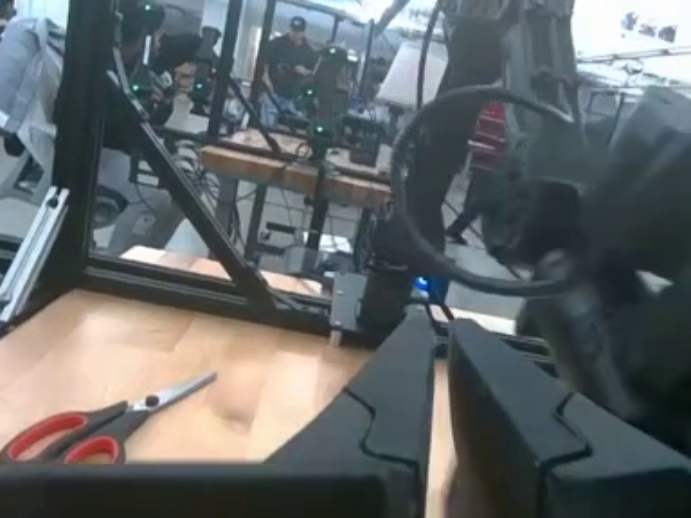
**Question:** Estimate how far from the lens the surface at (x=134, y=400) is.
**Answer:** 47.6 centimeters.

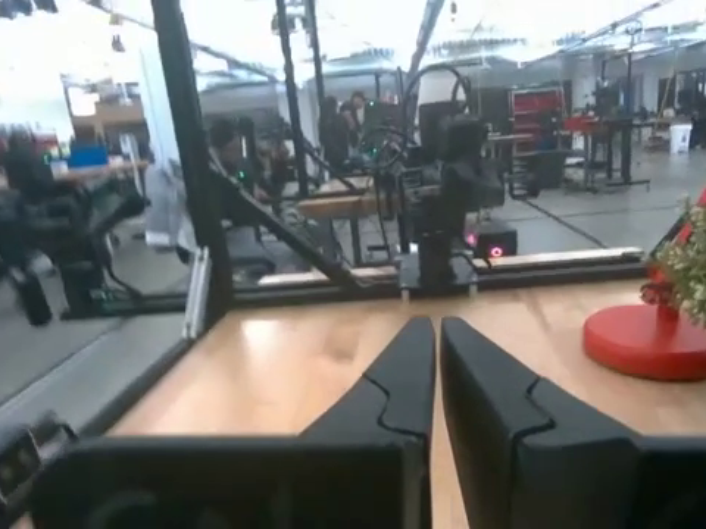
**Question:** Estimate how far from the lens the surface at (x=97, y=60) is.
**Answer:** 469.6 centimeters.

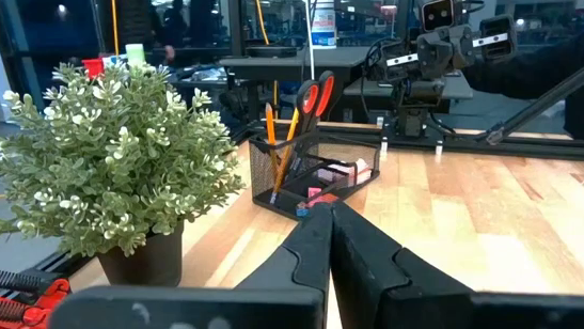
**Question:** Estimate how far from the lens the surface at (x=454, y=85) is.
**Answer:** 102.7 centimeters.

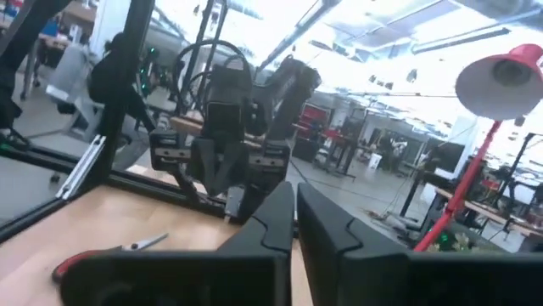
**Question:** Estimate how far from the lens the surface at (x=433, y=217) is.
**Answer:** 335.9 centimeters.

